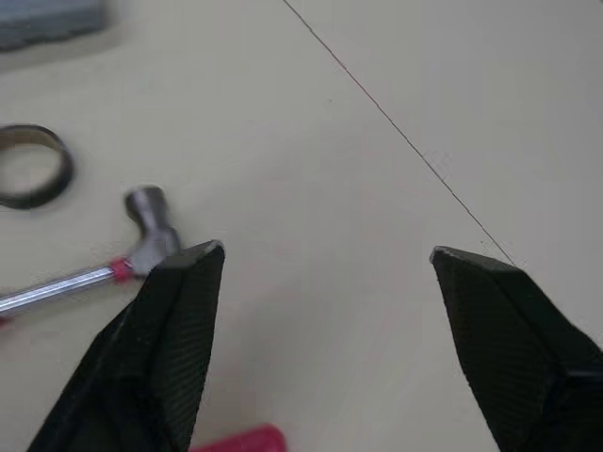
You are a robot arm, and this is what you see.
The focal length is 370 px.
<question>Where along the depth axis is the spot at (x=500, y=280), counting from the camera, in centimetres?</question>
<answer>7.2 cm</answer>
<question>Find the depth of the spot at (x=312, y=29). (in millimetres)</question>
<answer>269 mm</answer>
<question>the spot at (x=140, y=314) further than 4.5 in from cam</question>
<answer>no</answer>
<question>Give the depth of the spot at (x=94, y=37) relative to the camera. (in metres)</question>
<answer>0.210 m</answer>
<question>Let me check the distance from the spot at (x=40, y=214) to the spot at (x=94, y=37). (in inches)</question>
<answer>4.4 in</answer>
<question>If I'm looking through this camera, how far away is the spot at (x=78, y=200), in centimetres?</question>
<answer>17.7 cm</answer>
